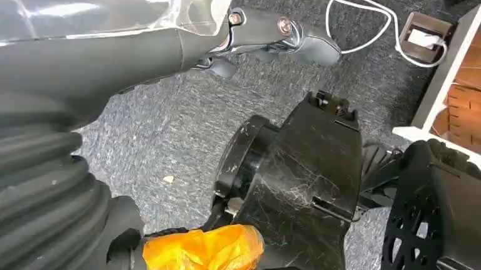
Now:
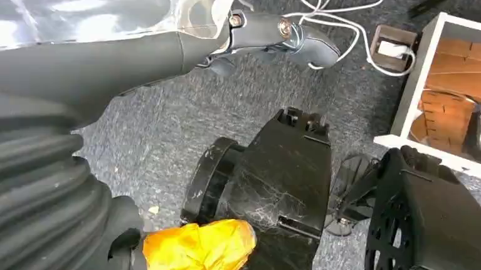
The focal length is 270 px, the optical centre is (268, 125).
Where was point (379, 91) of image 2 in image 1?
[404, 81]
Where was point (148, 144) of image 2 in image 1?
[166, 115]
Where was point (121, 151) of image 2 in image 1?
[140, 120]
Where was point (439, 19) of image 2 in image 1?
[480, 10]
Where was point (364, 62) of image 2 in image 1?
[392, 50]
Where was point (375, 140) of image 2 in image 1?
[394, 131]
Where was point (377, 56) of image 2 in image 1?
[406, 45]
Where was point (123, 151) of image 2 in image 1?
[142, 120]
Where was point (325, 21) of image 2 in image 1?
[356, 4]
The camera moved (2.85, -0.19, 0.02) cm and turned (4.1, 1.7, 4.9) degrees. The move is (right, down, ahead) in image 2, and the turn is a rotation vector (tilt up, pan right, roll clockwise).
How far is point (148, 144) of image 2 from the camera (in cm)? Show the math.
In image 1: (166, 115)
Lens distortion: small
Corrected for the turn = (166, 115) rotated by (-4.1, -1.7, -4.9) degrees = (157, 144)
Disparity in x = 157 - 148 = 9 px, too small to triangulate
Estimated depth: about 80.2 cm
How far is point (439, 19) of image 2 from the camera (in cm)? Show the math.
In image 1: (480, 10)
Lens distortion: small
Corrected for the turn = (480, 10) rotated by (-4.1, -1.7, -4.9) degrees = (452, 18)
Disparity in x = 452 - 439 = 13 px
Pixels from centre = 452 - 268 = 184 px
Depth = (focal length * move right - pixels from centre * move ahead) / disparity = (270 * 2.85 - 184 * 0.02) / 13 = (769.5 - 3.68) / 13 = 765.82 / 13 = 58.9 cm
